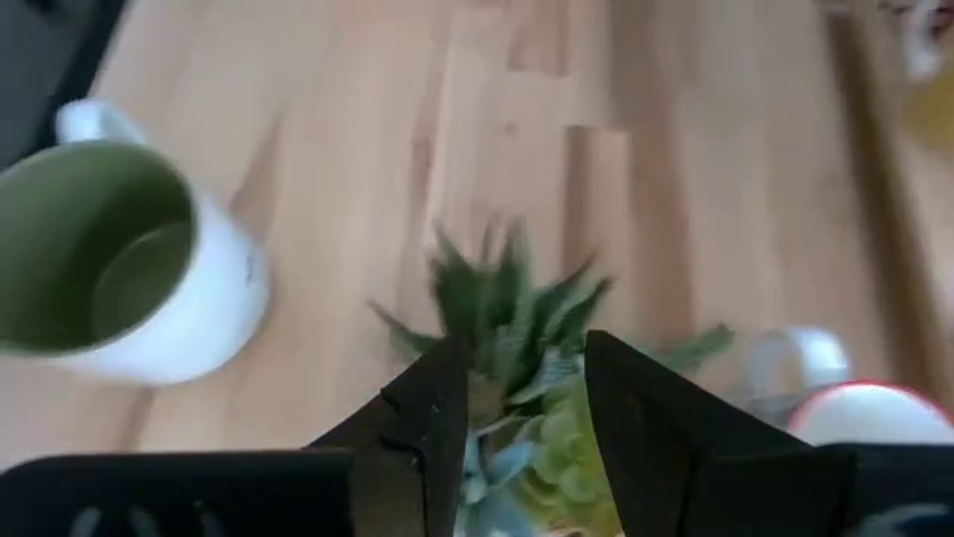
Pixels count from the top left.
What's the approach-axis offset to the white mug at <134, 269> from the fingertips? I need it in cm.
=> 15.7 centimeters or so.
Is the arm lined up on the plant at <517, 321>, give or take 1.6 centimeters?
=> No.
How far do I need to slide sideways to line up with the white mug at <134, 269>? I need it in cm.
=> Roughly 20.9 centimeters to the left.
Question for the scene: gripper goes 3 centimeters ahead in its facing direction — is the plant at <517, 321> still beyond it?
=> Yes.
